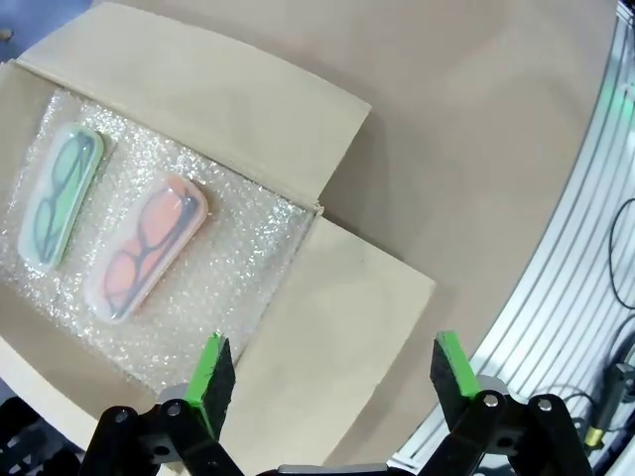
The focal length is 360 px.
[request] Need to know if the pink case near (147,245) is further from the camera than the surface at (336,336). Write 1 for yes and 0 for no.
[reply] 1
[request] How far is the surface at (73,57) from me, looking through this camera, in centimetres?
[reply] 26.0 centimetres
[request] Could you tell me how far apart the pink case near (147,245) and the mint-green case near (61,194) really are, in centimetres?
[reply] 12.4 centimetres
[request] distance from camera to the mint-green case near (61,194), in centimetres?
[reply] 32.2 centimetres
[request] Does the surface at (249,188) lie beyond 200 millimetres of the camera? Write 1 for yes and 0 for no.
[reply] 1
